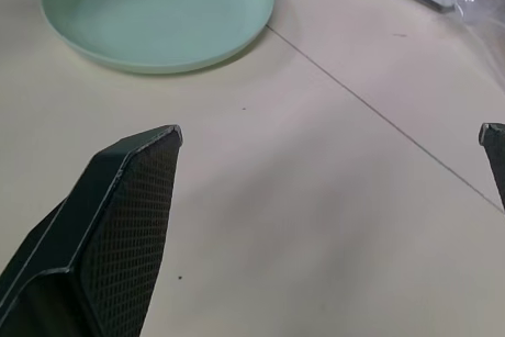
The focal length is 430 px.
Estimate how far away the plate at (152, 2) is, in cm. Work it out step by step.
True span ≈ 19.6 cm
Endpoints: (42, 2), (273, 2)
Apparent span = 273 - 42 = 231 px
Distance from the camera = focal length * true span / apparent span = 430 * 19.6 / 231 = 36.5 cm
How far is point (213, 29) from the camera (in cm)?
36.5
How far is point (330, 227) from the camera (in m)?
0.264
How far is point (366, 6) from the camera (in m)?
0.427
